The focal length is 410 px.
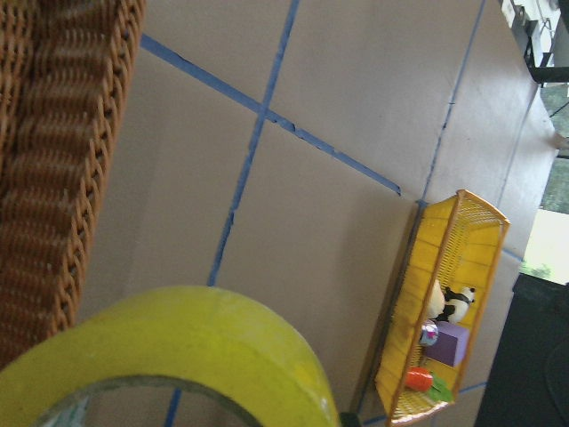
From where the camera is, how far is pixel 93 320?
0.121 meters

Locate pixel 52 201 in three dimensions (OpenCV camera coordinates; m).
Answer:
(-0.148, -0.009, 0.264)

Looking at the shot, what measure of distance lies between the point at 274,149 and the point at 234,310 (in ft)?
1.158

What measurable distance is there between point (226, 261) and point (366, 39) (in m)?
0.346

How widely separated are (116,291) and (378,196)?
44.2 centimetres

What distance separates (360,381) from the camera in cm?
75.2

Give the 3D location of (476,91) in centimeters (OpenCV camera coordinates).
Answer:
(40.2, -26.1, 86.4)

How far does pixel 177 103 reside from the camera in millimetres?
363

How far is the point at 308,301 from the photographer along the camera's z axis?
0.597 metres

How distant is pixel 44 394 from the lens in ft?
0.345

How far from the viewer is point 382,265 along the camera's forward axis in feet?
2.432

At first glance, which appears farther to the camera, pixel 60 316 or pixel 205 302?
pixel 60 316

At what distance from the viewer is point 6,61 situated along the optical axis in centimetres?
25.7

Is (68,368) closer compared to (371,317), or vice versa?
(68,368)

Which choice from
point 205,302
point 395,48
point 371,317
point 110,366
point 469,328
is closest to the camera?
point 110,366

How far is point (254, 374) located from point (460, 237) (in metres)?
0.816

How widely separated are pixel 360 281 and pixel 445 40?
445 millimetres

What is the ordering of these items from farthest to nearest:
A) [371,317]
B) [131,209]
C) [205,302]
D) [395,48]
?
[371,317]
[395,48]
[131,209]
[205,302]

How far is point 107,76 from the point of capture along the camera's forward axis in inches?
10.06

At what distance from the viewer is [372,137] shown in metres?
0.622

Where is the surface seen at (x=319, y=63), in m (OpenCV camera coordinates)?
(0.041, -0.180, 0.490)

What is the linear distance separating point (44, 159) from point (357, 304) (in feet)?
1.809

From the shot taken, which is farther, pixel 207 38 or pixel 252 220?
pixel 252 220
